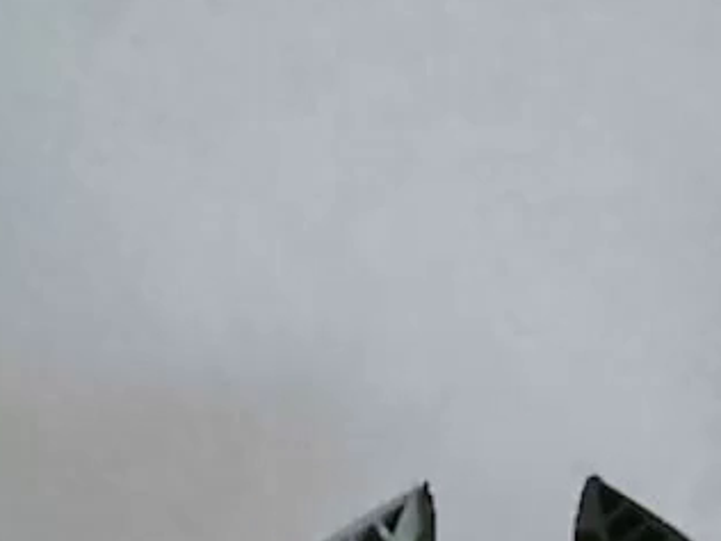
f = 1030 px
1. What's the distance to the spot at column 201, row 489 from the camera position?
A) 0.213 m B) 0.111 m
A
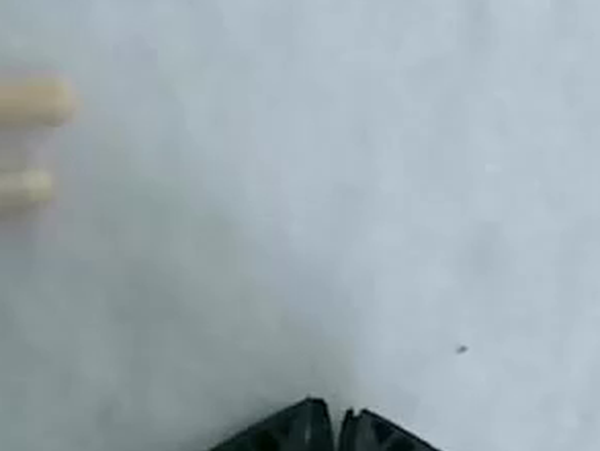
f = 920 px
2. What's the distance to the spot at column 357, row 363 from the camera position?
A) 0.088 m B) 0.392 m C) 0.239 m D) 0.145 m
D
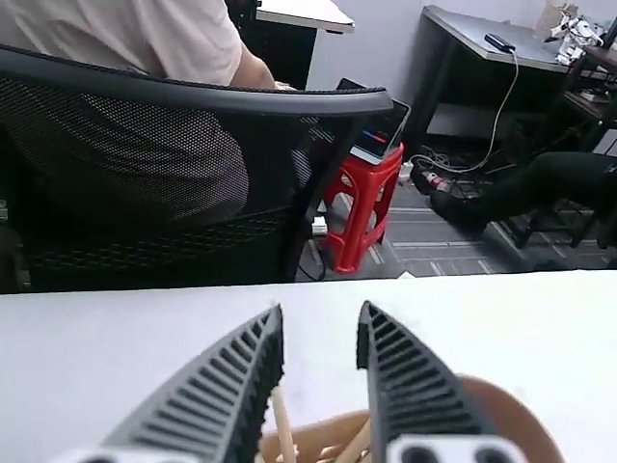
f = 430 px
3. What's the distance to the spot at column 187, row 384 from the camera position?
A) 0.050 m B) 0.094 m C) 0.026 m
B
